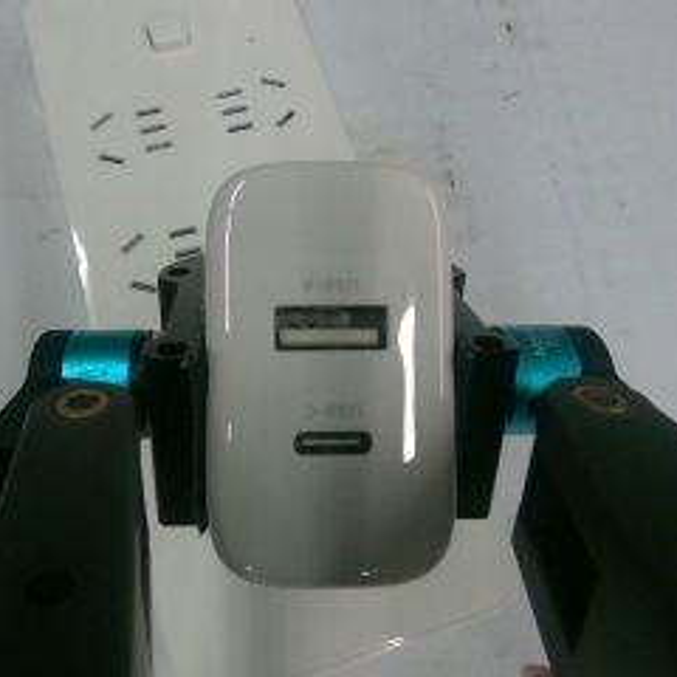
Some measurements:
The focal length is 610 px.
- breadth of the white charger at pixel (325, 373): 3.6 cm.
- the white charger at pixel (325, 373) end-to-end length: 6.4 cm.
